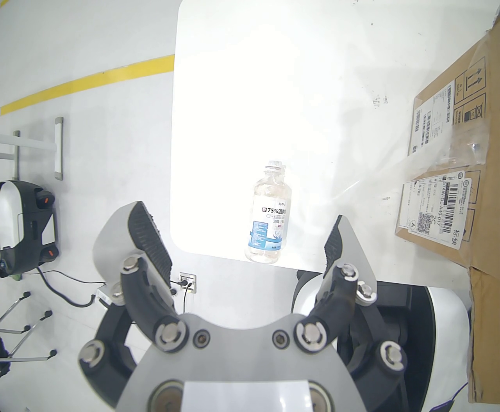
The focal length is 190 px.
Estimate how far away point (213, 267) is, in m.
1.072
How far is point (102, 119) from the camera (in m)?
1.216
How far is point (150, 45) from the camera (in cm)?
108.7
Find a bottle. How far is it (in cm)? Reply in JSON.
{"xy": [271, 192], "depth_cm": 31.3}
